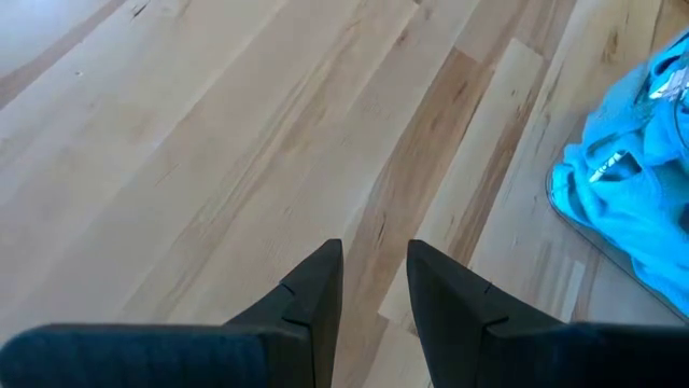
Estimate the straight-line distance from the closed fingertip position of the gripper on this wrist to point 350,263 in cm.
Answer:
12.6

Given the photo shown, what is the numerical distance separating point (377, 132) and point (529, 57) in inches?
6.91

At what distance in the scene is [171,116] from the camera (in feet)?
0.766

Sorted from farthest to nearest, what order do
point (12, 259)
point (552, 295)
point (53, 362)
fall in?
point (552, 295), point (12, 259), point (53, 362)

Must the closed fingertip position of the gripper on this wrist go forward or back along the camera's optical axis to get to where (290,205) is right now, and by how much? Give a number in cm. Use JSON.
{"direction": "forward", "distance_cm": 12.5}

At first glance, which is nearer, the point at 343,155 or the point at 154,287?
the point at 154,287

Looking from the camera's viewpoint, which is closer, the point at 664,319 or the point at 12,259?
the point at 12,259

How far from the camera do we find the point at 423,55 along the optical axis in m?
0.294

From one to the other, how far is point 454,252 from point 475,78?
6.07 inches

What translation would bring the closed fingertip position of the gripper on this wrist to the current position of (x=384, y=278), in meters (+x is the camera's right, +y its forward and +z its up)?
(0.015, 0.125, -0.036)

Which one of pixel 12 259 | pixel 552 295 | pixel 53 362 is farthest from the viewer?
pixel 552 295

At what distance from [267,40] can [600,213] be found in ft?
0.914

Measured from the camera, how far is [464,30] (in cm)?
31.2

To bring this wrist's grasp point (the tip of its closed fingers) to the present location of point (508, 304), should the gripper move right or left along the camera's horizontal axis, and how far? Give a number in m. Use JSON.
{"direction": "right", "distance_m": 0.021}

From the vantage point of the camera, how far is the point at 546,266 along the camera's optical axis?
0.863 ft

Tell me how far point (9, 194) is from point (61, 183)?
0.087 feet

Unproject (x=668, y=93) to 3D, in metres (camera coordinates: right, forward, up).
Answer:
(0.184, 0.198, 0.059)

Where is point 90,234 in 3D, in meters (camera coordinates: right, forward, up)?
(-0.152, 0.204, -0.022)

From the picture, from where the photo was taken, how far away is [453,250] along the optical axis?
0.251m

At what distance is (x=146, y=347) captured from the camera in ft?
0.116

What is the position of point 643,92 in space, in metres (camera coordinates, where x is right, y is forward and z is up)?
(0.195, 0.227, 0.069)

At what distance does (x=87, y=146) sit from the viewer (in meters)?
0.217

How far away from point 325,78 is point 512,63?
17.6 centimetres

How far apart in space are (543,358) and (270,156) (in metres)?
0.217

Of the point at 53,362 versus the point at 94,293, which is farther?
the point at 94,293

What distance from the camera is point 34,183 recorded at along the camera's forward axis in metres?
0.205

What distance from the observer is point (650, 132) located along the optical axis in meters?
0.207
